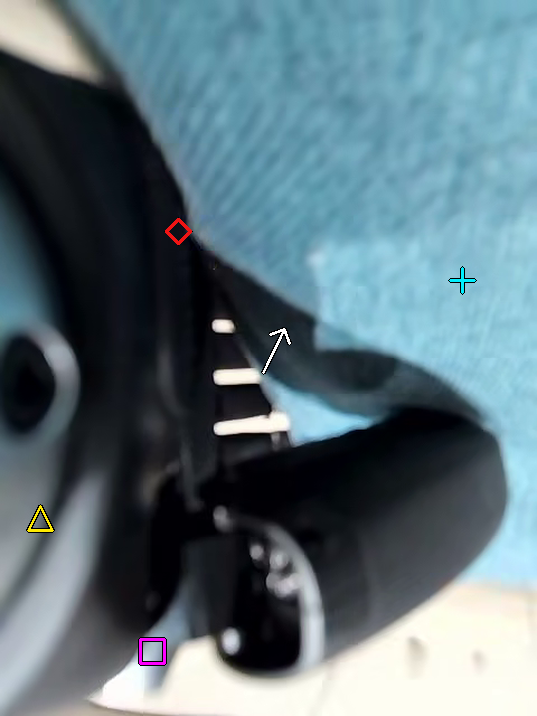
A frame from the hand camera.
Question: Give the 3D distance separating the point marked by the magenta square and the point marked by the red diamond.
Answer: 70 mm

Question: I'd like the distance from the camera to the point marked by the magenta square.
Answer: 53 mm

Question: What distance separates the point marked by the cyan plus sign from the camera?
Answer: 61 mm

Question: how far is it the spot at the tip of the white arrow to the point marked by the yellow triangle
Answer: 49 mm

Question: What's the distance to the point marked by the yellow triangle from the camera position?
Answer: 41 mm

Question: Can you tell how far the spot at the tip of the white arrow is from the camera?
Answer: 70 mm

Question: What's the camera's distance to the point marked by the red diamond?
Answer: 62 mm

